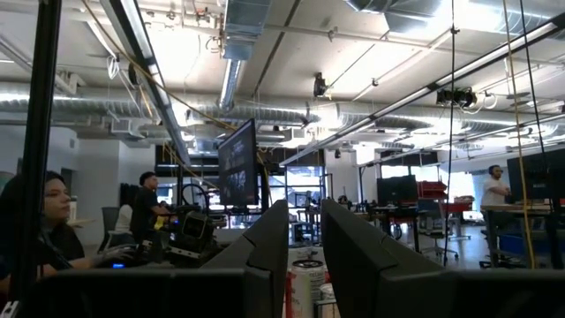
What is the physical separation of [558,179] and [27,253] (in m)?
3.651

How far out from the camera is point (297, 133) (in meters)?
5.168

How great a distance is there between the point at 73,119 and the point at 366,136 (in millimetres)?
4615

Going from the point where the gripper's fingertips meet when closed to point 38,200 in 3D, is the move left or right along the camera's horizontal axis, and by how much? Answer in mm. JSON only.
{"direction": "left", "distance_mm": 546}

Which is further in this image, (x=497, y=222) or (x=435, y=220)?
(x=435, y=220)

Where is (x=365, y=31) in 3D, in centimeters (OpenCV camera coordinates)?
(88.8, -133.7, 294.9)

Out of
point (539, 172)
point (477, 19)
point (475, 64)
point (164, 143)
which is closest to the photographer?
point (477, 19)

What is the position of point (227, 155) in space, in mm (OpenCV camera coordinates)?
(-288, -28, 1582)

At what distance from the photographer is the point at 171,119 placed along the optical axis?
3.808 metres

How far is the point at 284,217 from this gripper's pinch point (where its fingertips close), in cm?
2.2

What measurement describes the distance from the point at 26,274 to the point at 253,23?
7.295 feet

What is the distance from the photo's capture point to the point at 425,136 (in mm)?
5312

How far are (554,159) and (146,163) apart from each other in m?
5.414

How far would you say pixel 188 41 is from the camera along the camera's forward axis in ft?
9.513

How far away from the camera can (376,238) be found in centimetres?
7.2

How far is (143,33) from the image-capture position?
7.669 ft

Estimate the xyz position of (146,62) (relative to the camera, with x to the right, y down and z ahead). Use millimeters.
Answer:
(-1252, -918, 2664)

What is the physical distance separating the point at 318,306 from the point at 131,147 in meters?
5.316

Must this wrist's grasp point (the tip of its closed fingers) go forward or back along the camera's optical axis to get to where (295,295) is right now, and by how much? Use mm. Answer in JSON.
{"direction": "forward", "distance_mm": 359}

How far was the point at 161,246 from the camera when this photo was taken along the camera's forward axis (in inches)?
22.12

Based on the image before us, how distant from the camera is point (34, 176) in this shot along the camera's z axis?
0.624m

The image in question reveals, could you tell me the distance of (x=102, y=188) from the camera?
471.6cm

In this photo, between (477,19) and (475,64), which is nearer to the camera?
(477,19)

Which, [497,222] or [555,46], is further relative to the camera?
[497,222]

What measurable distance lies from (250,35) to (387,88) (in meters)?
2.482

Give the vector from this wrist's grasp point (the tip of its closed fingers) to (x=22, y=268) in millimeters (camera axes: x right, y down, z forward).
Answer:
(-564, 214, 500)

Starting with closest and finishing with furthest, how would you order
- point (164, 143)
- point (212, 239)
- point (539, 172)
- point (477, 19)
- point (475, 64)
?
point (212, 239), point (477, 19), point (539, 172), point (475, 64), point (164, 143)
